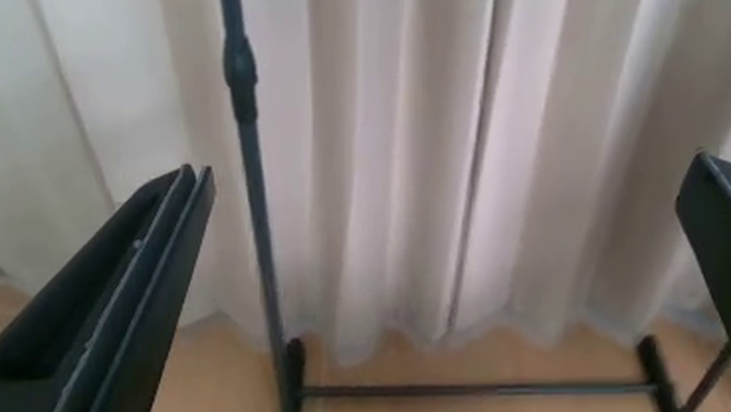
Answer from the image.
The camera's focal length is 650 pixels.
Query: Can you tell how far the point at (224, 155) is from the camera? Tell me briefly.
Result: Roughly 109.1 cm.
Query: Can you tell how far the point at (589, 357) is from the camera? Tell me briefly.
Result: Roughly 138.1 cm.
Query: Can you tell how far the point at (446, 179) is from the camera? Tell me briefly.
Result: Roughly 107.3 cm.
